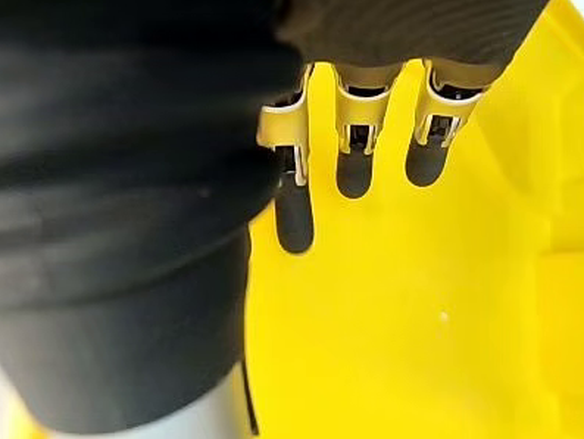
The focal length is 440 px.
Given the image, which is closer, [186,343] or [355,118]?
[186,343]

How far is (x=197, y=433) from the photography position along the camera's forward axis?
2.71 inches

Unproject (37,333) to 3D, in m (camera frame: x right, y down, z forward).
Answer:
(-0.030, 0.014, 0.056)

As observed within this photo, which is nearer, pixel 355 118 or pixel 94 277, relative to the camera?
pixel 94 277

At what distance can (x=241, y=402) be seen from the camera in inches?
2.98

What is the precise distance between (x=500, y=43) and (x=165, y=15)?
6.4 centimetres

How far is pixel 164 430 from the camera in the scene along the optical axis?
6.6cm

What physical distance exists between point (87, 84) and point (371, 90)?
0.10 meters

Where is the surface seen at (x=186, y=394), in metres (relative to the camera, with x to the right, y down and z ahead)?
(-0.015, 0.025, 0.066)

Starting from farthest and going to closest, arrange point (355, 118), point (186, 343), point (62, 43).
point (355, 118) > point (186, 343) > point (62, 43)

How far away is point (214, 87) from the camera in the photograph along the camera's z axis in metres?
0.05

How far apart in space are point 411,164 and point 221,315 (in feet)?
0.38

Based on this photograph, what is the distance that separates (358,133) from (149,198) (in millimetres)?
110

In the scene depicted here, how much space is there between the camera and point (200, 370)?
66 millimetres

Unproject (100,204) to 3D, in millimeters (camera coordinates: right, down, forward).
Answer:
(-21, -2, 51)

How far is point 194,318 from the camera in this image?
0.06 meters

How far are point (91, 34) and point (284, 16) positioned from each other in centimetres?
2.5

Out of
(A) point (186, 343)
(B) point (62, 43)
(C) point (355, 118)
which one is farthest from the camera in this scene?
(C) point (355, 118)

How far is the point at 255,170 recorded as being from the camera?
0.06 meters

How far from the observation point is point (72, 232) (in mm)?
51

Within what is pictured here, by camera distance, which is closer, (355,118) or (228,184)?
(228,184)

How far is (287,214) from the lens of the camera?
0.574ft
